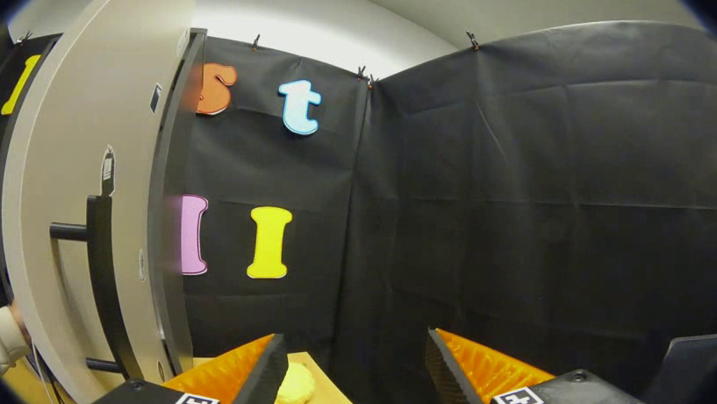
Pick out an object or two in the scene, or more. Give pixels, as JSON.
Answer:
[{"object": "cabinet door", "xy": [88, 192]}]

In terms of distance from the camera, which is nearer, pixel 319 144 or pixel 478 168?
pixel 478 168

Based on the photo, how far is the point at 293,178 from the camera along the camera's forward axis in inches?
44.99

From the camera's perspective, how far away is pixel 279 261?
1.106 meters

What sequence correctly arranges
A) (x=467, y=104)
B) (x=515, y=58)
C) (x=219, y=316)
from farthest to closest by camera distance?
(x=219, y=316) → (x=467, y=104) → (x=515, y=58)

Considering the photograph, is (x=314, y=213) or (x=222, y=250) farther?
(x=314, y=213)

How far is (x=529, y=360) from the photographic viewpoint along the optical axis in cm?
51.7

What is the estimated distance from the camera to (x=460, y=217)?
2.625 feet

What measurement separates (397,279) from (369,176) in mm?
519

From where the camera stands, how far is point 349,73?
1.317 meters

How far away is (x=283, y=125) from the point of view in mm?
1111

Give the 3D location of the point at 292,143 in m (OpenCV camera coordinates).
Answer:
(-0.276, -0.280, 1.138)

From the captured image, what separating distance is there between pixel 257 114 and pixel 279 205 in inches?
17.03

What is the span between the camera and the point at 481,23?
5.323ft

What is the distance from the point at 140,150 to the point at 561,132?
85.3 centimetres

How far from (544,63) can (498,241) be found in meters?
0.602

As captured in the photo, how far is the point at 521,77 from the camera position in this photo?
64.8 centimetres

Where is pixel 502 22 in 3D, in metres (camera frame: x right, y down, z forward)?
(1.122, -1.588, 1.540)
